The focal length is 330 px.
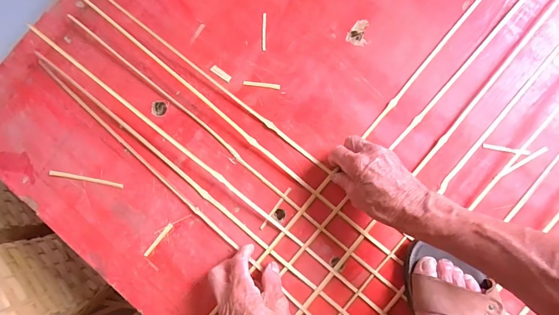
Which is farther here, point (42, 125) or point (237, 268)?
point (42, 125)

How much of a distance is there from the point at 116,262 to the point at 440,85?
0.509 metres

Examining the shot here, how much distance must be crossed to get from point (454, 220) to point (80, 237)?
18.68 inches

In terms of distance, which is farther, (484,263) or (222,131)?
(222,131)

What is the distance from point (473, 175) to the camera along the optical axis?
0.432 metres

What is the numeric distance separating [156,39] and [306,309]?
0.424m

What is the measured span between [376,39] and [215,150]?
274mm

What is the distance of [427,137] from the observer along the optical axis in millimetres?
439

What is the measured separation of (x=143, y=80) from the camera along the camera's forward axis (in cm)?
46.2

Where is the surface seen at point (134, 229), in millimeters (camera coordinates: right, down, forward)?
(-203, 100, 455)

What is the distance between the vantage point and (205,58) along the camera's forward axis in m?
0.465

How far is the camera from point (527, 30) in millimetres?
444

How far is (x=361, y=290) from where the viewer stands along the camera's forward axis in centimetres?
42.6

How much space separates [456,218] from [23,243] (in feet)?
2.702

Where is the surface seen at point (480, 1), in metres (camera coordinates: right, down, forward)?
(0.276, -0.214, 0.447)

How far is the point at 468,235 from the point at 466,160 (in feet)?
0.566

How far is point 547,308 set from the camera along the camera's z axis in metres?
0.254

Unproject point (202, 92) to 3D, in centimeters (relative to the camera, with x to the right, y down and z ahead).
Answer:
(-10.7, -9.2, 45.7)

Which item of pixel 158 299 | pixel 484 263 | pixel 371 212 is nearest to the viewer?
pixel 484 263

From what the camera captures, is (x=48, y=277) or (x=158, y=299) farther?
(x=48, y=277)

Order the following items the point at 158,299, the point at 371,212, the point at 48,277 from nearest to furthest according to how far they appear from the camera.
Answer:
the point at 371,212 → the point at 158,299 → the point at 48,277

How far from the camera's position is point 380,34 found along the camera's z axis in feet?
1.503

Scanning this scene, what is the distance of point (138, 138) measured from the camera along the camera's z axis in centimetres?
45.8
